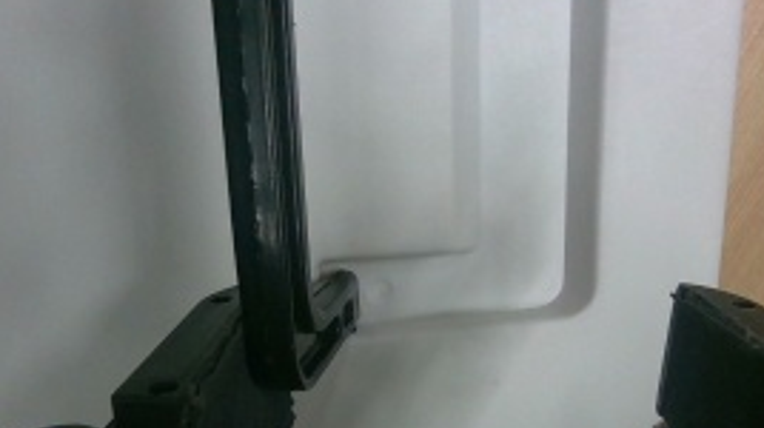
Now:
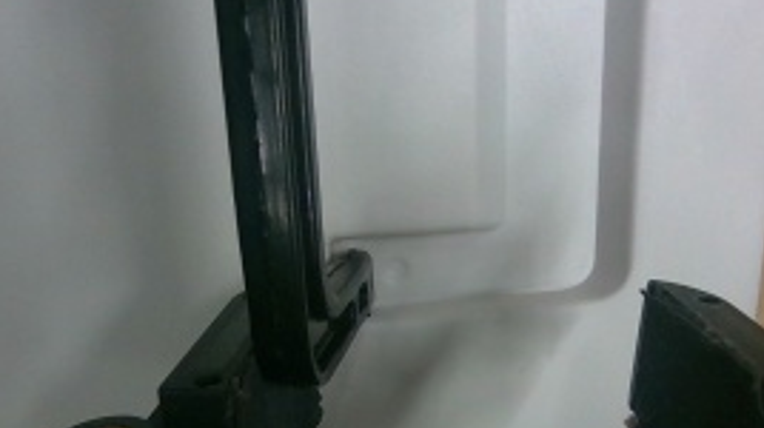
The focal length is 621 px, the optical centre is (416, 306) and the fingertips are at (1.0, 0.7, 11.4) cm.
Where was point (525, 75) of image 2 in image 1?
[497, 93]
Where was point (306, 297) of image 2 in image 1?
[294, 313]
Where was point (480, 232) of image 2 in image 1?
[457, 255]
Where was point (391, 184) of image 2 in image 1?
[375, 210]
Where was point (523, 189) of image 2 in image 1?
[496, 215]
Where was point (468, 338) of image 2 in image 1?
[448, 352]
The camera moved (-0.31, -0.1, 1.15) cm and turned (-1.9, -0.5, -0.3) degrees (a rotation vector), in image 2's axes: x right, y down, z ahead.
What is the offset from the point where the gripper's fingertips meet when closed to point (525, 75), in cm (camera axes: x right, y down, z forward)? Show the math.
In image 1: (497, 93)
Lens distortion: too large to triangulate
Depth by eye: about 13.4 cm
Right of the camera = (x - centre x) * depth / focal length = (525 - 416) * 13.4 / 621 = 2.4 cm
Down from the camera = (y - centre y) * depth / focal length = (75 - 306) * 13.4 / 621 = -5.0 cm
Offset = (right, down, depth) - fingertips = (2.4, -5.0, 13.4) - (1.0, 0.7, 11.4) = (1.4, -5.7, 2.0) cm
If I closed now, would that point be between the fingertips? no
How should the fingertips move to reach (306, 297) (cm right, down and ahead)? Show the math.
In image 1: (294, 313)
Lens distortion: small
With the camera's turn undone = (294, 313) rotated by (1.9, 0.5, 0.3) degrees = (300, 292)
Shift in x = 300 - 306 = -6 px, too small to triangulate
Depth by eye: about 7.5 cm
Right of the camera = (x - centre x) * depth / focal length = (306 - 416) * 7.5 / 621 = -1.3 cm
Down from the camera = (y - centre y) * depth / focal length = (297 - 306) * 7.5 / 621 = -0.1 cm
Offset = (right, down, depth) - fingertips = (-1.3, -0.1, 7.5) - (1.0, 0.7, 11.4) = (-2.3, -0.8, -3.9) cm
If I closed now, would that point be between the fingertips? no
